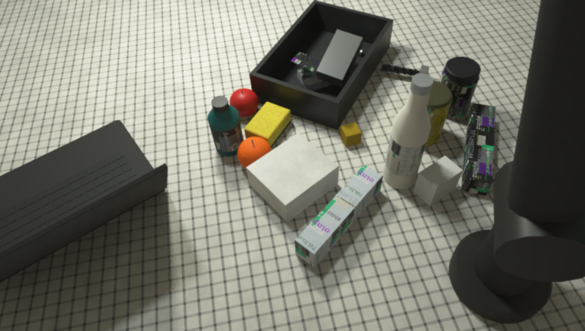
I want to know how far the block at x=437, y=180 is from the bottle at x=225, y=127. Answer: About 38.2 cm.
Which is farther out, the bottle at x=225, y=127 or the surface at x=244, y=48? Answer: The surface at x=244, y=48.
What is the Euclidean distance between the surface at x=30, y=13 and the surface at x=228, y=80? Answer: About 65.9 cm.
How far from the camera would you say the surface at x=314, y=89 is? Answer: About 96.1 cm.
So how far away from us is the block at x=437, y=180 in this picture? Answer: About 73.5 cm.
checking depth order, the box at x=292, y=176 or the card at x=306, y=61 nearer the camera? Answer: The box.
